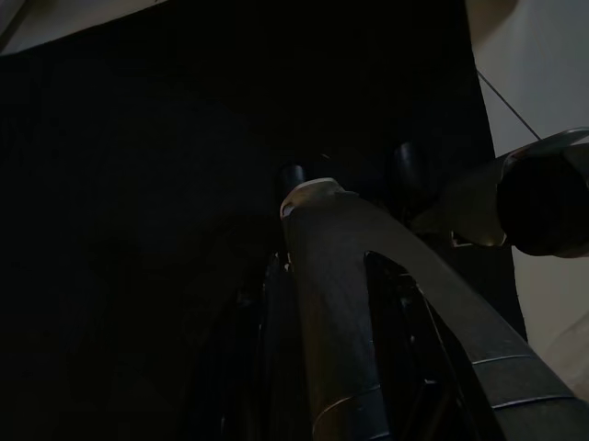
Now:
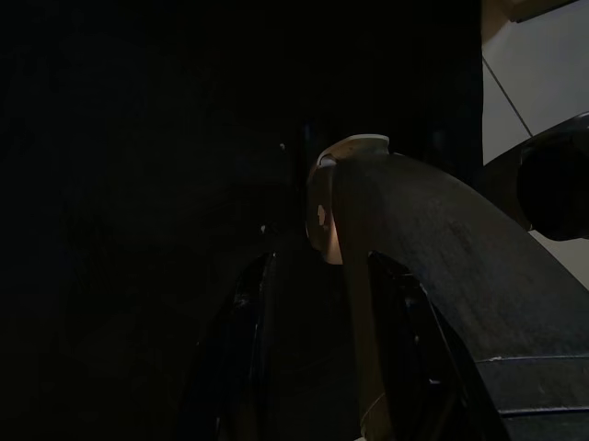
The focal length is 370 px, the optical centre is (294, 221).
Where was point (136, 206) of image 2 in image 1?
[159, 269]
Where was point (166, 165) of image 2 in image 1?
[182, 226]
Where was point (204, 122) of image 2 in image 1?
[214, 179]
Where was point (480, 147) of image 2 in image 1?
[489, 160]
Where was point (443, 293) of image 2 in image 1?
on the gripper
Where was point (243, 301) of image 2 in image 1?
on the gripper
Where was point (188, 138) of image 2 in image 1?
[200, 196]
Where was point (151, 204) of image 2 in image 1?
[173, 265]
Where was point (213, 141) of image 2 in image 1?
[224, 196]
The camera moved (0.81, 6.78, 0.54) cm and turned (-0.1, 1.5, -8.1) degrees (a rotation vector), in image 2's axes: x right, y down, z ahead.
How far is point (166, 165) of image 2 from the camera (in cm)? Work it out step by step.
Same point in image 1: (182, 226)
Lens distortion: small
Corrected for the turn = (182, 226) rotated by (0.1, -1.5, 8.1) degrees = (172, 209)
Parallax in y = 209 − 165 = 44 px
Pixels from centre = 209 − 221 = -12 px
Depth = (focal length × move down − pixels from centre × move ahead) / parallax = (370 × 6.78 − (-12) × 0.54) / 44 = (2508.6 − (-6.48)) / 44 = 2515.08 / 44 = 57.2 cm
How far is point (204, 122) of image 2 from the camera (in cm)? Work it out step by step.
Same point in image 1: (214, 179)
Lens distortion: small
Corrected for the turn = (214, 179) rotated by (0.1, -1.5, 8.1) degrees = (211, 166)
Parallax in y = 166 − 122 = 44 px
Pixels from centre = 166 − 221 = -55 px
Depth = (focal length × move down − pixels from centre × move ahead) / parallax = (370 × 6.78 − (-55) × 0.54) / 44 = (2508.6 − (-29.7)) / 44 = 2538.3 / 44 = 57.7 cm
